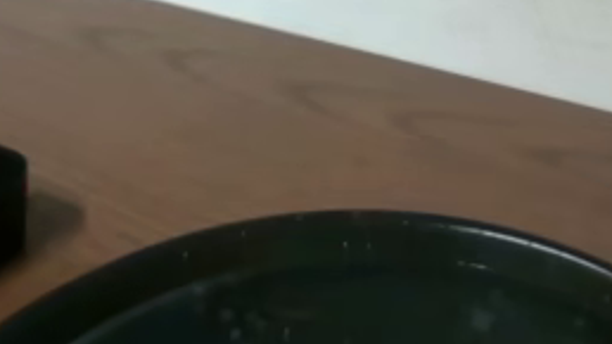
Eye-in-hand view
the spot at pixel (300, 3) z distance from camera: 67.8 centimeters
the spot at pixel (176, 316) camera distance: 36.5 centimeters
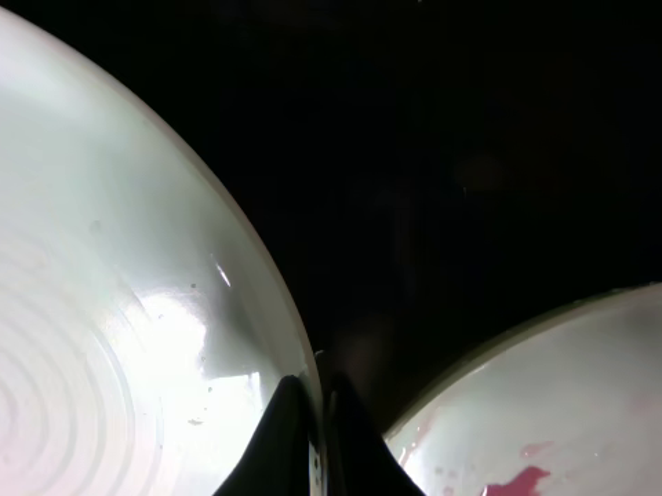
the spot at pixel (123, 219) z distance from camera: 9.3 centimeters
the spot at pixel (7, 418) camera distance: 10.4 centimeters
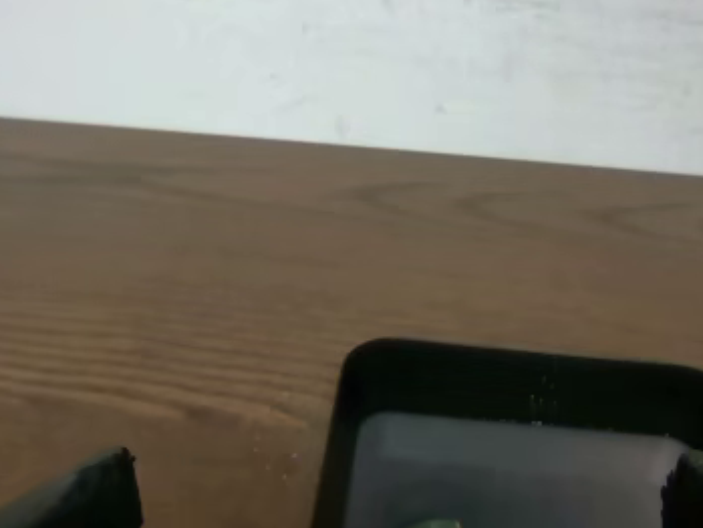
the spot at pixel (462, 492) z distance from camera: 28.5 centimeters
the spot at pixel (522, 293) camera distance: 42.0 centimeters
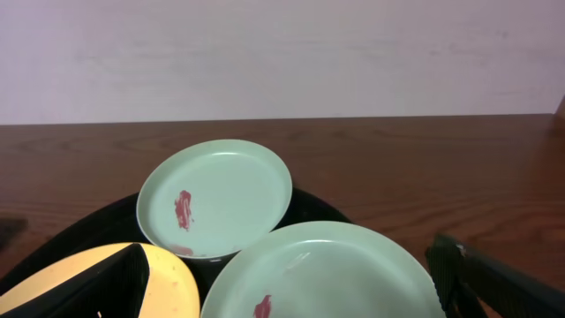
the spot at pixel (516, 107) z distance from camera: 58.8 centimeters
the spot at pixel (420, 178) camera distance: 40.8 centimeters
